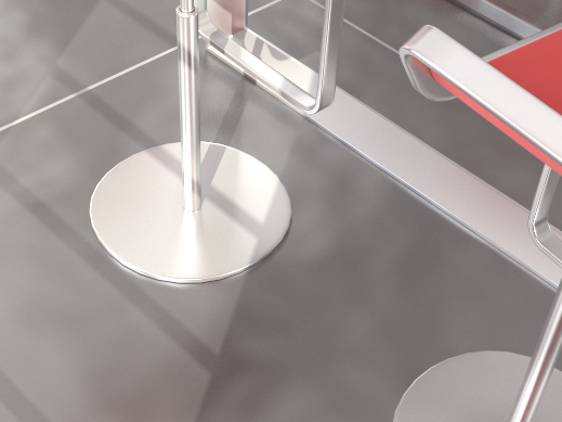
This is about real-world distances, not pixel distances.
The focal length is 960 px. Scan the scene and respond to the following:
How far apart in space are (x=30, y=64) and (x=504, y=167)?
1.17 metres

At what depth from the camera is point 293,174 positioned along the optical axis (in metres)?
2.16

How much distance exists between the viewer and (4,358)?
1.76m

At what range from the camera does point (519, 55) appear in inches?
48.6

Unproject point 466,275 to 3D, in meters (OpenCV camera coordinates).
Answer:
(0.38, 0.13, 1.96)

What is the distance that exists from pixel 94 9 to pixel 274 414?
1.35 meters

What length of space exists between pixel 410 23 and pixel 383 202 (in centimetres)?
73

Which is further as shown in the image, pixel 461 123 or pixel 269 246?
pixel 461 123

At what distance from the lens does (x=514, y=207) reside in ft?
6.71

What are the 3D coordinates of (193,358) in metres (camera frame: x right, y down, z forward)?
(-0.16, 0.27, 1.78)

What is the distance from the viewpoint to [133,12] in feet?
8.50

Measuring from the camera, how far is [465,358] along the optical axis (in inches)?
70.5

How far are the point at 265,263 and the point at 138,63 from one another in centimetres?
74

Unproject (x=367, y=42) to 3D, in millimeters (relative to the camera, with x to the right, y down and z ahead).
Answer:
(231, -446, 2551)

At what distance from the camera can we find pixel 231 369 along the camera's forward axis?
1.77 m

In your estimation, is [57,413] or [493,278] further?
[493,278]

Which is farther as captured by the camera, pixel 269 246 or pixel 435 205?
pixel 435 205

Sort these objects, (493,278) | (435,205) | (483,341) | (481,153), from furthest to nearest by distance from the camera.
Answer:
(481,153) → (435,205) → (493,278) → (483,341)

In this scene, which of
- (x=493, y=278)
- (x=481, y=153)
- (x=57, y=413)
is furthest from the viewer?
(x=481, y=153)

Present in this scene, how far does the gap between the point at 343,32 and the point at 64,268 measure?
1.06 m

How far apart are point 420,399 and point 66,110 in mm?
1099

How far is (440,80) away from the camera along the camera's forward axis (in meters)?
1.15

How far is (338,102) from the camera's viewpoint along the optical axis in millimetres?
2293
